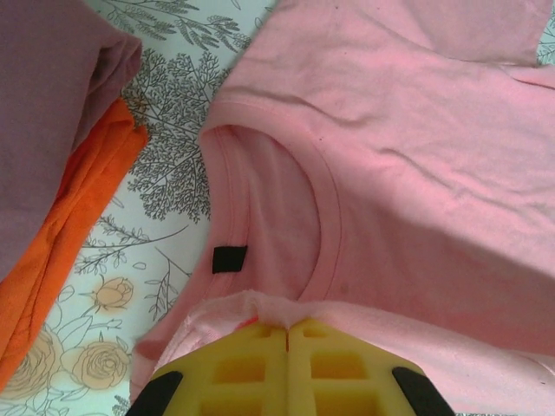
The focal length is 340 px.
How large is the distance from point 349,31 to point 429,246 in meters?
0.17

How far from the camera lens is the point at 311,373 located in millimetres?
68

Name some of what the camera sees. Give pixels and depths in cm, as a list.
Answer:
- orange-red shirt (75, 230): 17.6 cm
- dusty-red shirt (48, 95): 12.3 cm
- neckline (325, 216): 22.8 cm

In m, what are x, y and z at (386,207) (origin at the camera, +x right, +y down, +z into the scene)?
(0.076, -0.001, 0.242)

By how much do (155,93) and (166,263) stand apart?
10.2cm

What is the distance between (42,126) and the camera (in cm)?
12.6

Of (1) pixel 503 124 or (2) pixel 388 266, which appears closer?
(2) pixel 388 266

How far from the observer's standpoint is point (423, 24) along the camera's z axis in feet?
0.85

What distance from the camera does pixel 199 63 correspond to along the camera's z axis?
21.0 centimetres

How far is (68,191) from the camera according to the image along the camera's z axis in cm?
16.4

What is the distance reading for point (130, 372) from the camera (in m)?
0.19

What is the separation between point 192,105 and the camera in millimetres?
208

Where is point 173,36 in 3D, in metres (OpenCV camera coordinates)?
(-0.066, -0.106, 0.207)

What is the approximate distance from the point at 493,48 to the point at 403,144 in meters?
0.12

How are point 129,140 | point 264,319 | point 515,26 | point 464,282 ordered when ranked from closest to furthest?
point 264,319, point 129,140, point 464,282, point 515,26

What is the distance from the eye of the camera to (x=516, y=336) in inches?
10.51

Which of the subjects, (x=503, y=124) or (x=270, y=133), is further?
(x=503, y=124)

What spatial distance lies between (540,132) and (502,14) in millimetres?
105
